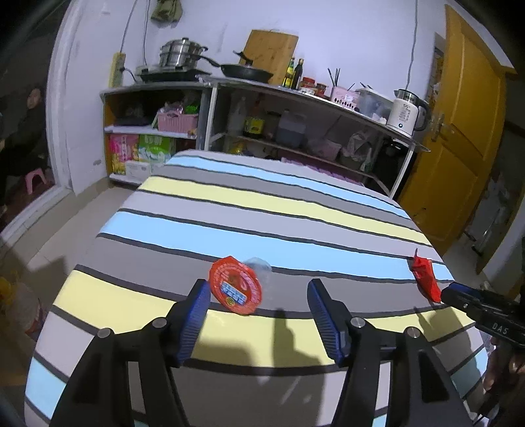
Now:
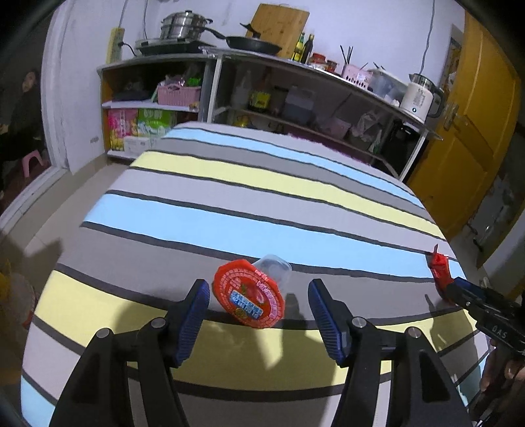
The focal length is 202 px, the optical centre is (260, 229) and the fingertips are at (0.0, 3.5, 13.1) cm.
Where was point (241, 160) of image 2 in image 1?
[234, 184]
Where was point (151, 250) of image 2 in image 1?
[159, 256]
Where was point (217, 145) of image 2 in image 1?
[213, 171]
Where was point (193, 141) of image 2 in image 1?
[191, 167]
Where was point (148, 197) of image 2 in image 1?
[155, 215]
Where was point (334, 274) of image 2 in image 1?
[311, 275]
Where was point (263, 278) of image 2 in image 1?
[245, 268]
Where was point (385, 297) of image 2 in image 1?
[362, 295]
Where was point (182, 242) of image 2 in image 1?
[184, 250]
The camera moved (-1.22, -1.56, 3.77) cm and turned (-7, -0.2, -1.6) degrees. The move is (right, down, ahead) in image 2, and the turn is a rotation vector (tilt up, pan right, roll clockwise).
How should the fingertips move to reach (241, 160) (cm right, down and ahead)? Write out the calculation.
In image 1: (234, 184)
Lens distortion: small
With the camera's turn undone = (234, 184) rotated by (7, 0.2, 1.6) degrees = (235, 157)
Parallax in x = 235 - 241 = -6 px, too small to triangulate
Estimated depth ~ 27.2 cm
Right of the camera ~ -2.6 cm
Down from the camera ~ -9.7 cm
Offset = (right, down, depth) - fingertips = (-2.6, -9.7, 27.2) - (0.0, 3.5, 13.1) = (-2.6, -13.2, 14.1) cm
Between the fingers? no
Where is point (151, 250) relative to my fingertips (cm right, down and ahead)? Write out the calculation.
In image 1: (159, 256)
Lens distortion: noticeable, but triangulation still works here
With the camera's turn undone = (159, 256) rotated by (7, 0.2, 1.6) degrees = (160, 228)
Parallax in y = 228 - 250 = -22 px
Pixels from centre = 228 - 229 = -1 px
Depth = (focal length * move down - pixels from centre * move ahead) / parallax = (202 * (-1.56) - (-1) * 3.77) / (-22) = (-315.12 - (-3.77)) / (-22) = -311.35 / (-22) = 14.2 cm
Right of the camera ~ -8.6 cm
Down from the camera ~ 1.6 cm
Offset = (right, down, depth) - fingertips = (-8.6, 1.6, 14.2) - (0.0, 3.5, 13.1) = (-8.6, -1.9, 1.1) cm
Between the fingers? no
